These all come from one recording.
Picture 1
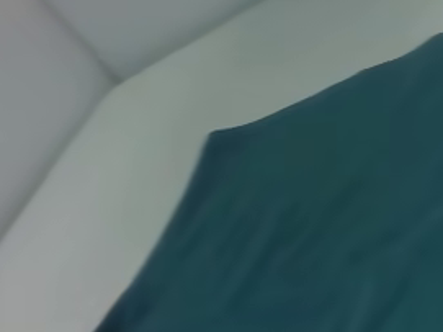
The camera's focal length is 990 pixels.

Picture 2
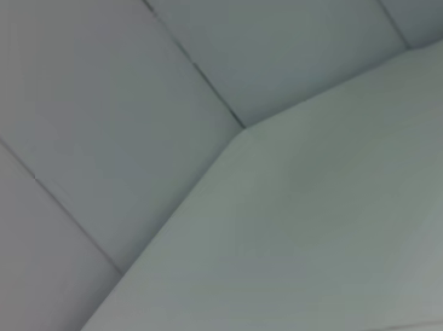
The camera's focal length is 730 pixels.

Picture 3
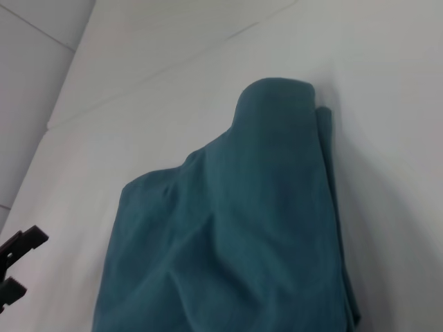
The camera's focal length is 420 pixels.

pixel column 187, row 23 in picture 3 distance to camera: 59.7 centimetres
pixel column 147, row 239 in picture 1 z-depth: 82.9 centimetres
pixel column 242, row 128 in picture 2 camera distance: 138.8 centimetres
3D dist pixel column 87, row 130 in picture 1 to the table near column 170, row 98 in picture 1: 18.7 centimetres
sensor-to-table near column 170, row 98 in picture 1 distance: 110.1 centimetres
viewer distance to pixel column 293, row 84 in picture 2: 124.8 centimetres
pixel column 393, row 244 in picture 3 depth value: 25.3 centimetres
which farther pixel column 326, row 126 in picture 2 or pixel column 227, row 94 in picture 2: pixel column 227, row 94 in picture 2
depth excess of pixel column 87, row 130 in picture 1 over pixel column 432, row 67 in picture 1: 55.6 centimetres
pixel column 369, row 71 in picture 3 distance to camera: 31.9 centimetres
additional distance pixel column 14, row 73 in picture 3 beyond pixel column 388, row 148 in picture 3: 63.6 centimetres
